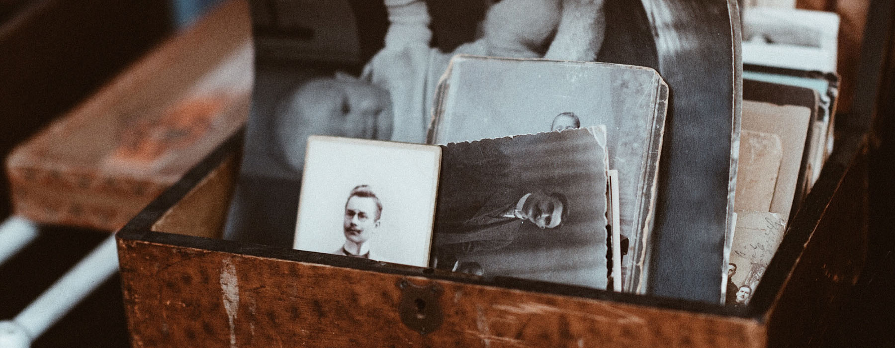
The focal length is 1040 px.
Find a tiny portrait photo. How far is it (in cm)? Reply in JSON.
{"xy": [525, 208], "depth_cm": 47.6}
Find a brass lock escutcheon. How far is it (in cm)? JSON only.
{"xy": [420, 306], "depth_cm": 42.3}
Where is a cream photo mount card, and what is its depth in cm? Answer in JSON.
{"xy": [368, 200], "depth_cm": 50.0}
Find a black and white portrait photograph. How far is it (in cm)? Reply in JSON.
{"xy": [566, 111], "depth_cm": 48.1}
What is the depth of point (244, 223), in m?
0.55
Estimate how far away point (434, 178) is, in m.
0.48
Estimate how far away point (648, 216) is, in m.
0.46
